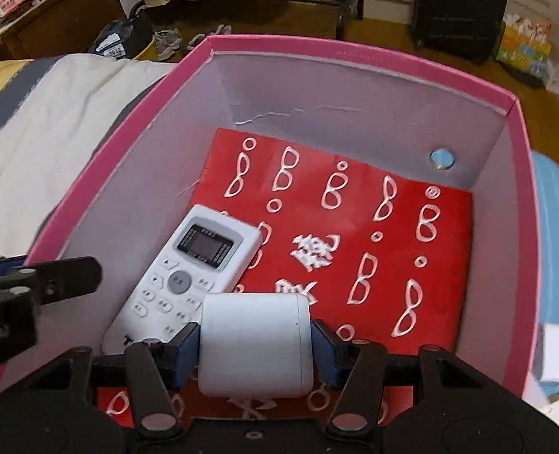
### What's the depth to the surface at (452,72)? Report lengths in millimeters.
About 154 mm from the camera.

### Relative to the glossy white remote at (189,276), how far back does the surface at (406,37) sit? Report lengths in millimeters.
Approximately 987 mm.

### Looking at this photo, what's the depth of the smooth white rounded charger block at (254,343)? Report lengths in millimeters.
Roughly 130 mm.

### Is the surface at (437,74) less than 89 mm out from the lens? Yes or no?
no

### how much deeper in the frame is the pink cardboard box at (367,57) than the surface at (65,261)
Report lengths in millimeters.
48 mm farther.

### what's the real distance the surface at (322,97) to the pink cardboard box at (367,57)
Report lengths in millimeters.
About 46 mm apart.

